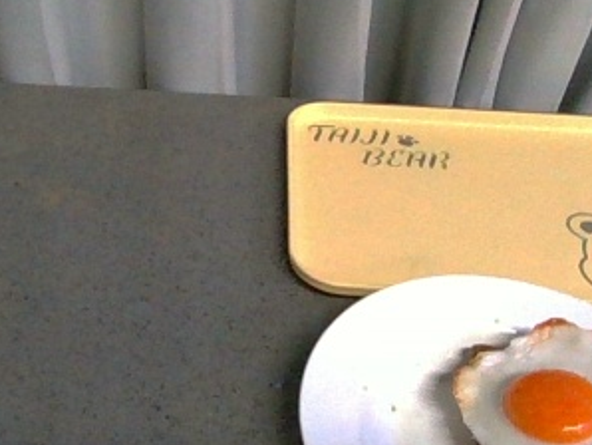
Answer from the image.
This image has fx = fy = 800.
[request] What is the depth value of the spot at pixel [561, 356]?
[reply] It's about 38.4 cm away.
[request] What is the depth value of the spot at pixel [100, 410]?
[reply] It's about 39.8 cm away.
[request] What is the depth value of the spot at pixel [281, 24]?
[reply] It's about 67.2 cm away.
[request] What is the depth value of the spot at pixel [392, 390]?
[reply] It's about 41.6 cm away.
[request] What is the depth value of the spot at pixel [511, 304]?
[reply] It's about 45.9 cm away.
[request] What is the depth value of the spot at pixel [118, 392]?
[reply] It's about 40.9 cm away.
